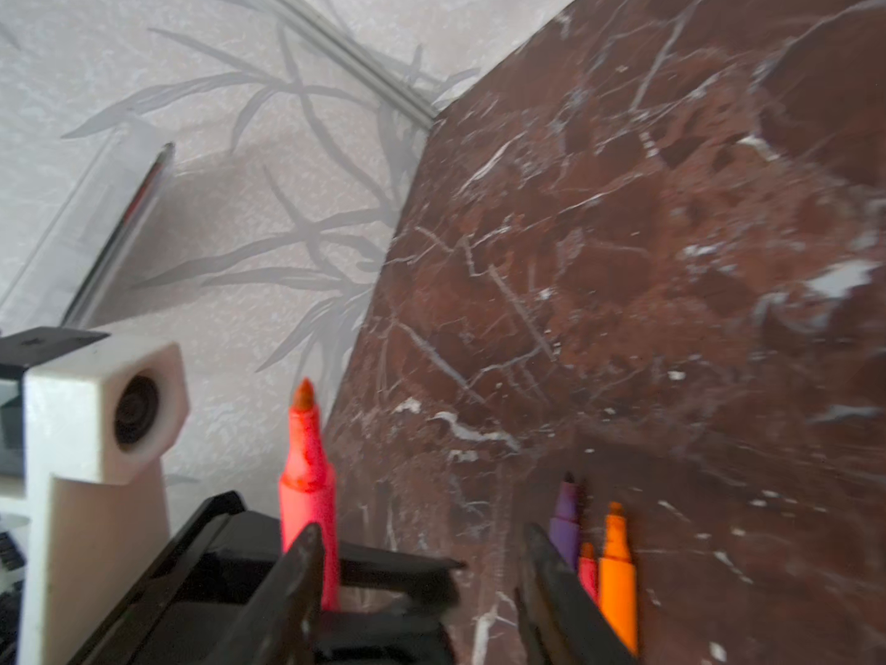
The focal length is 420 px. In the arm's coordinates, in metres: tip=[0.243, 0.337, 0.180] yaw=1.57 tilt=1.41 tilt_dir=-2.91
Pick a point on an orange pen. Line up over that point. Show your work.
Orange pen: pixel (617, 571)
Going straight down, the gripper lands at: (764, 635)
Error right in the image ~ -0.045 m
Error up in the image ~ 0.029 m
Image right, in the arm's axes = (cos(yaw), sin(yaw)) = (cos(1.57), sin(1.57)) = (0.001, 1.000)
Image up, in the arm's axes = (-sin(yaw), cos(yaw)) = (-1.000, 0.001)
Move = error right * image right + error up * image up = -0.045 * (0.001, 1.000) + 0.029 * (-1.000, 0.001) = (-0.029, -0.045) m
New position = tip + move = (0.243, 0.337) + (-0.029, -0.045) = (0.214, 0.292) m
Length of the move = sqrt((-0.029)**2 + (-0.045)**2) = 0.054 m
Lined up before the move (within 0.02 m)? 0.054 >= 0.02, so no
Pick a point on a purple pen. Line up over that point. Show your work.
Purple pen: pixel (564, 525)
Going straight down, the gripper lands at: (764, 635)
Error right in the image ~ -0.068 m
Error up in the image ~ 0.057 m
Image right, in the arm's axes = (cos(yaw), sin(yaw)) = (cos(1.57), sin(1.57)) = (0.001, 1.000)
Image up, in the arm's axes = (-sin(yaw), cos(yaw)) = (-1.000, 0.001)
Move = error right * image right + error up * image up = -0.068 * (0.001, 1.000) + 0.057 * (-1.000, 0.001) = (-0.057, -0.068) m
New position = tip + move = (0.243, 0.337) + (-0.057, -0.068) = (0.186, 0.269) m
Length of the move = sqrt((-0.057)**2 + (-0.068)**2) = 0.089 m
Lined up before the move (within 0.02 m)? 0.089 >= 0.02, so no
